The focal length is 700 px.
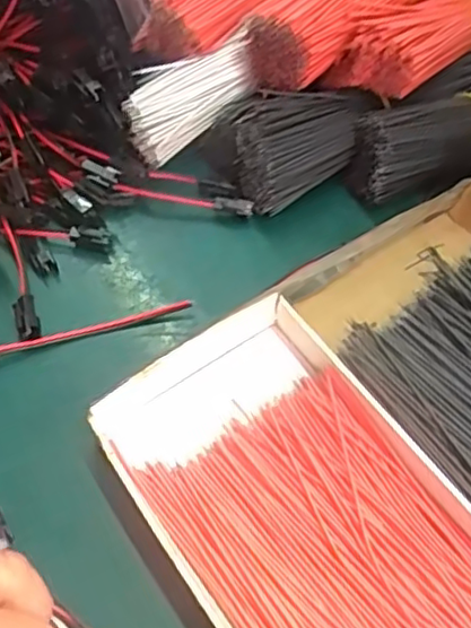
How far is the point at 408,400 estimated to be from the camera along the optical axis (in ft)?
0.920

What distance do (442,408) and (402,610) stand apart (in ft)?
0.260

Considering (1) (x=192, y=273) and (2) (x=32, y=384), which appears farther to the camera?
(1) (x=192, y=273)

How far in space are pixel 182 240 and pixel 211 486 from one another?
0.409 feet

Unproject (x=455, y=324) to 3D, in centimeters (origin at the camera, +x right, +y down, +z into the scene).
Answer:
(9.3, 0.5, 29.6)

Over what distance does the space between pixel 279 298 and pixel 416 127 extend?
0.341 ft

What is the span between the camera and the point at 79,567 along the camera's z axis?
25.0cm

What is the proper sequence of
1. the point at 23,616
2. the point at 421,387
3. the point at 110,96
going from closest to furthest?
the point at 23,616 < the point at 421,387 < the point at 110,96

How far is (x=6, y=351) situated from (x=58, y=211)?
0.074m

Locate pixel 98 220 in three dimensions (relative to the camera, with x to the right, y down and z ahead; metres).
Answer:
(-0.062, -0.042, 0.319)

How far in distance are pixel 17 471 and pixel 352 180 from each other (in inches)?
7.99

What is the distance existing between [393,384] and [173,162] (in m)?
0.156

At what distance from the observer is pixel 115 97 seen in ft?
1.050

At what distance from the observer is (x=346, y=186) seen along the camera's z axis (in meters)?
0.345

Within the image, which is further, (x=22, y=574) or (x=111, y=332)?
(x=111, y=332)

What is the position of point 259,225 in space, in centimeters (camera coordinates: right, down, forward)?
(1.1, -4.3, 33.7)

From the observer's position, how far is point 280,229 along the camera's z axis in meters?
0.335

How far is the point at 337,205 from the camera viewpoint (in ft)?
1.121

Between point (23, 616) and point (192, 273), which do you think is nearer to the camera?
point (23, 616)

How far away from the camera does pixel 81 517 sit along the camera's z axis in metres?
0.261

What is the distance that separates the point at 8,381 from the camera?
0.963 ft

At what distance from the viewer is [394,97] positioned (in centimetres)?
31.8

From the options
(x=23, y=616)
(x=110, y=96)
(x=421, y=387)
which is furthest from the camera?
(x=110, y=96)
